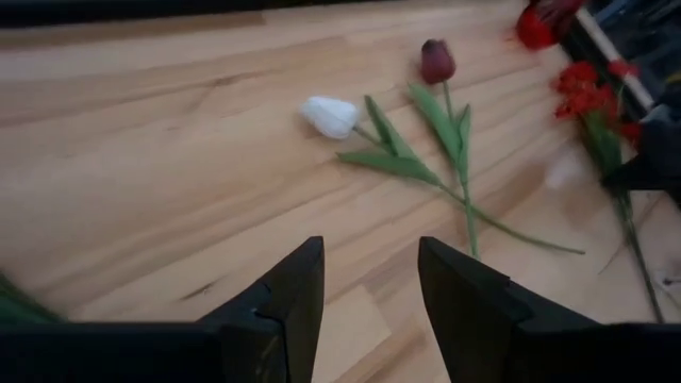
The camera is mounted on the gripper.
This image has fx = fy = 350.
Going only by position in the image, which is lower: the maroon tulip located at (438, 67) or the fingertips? The fingertips.
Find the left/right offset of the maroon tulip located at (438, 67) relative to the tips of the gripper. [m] right 0.090
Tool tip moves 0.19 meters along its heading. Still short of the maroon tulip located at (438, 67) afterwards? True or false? True.
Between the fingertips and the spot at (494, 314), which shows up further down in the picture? The spot at (494, 314).
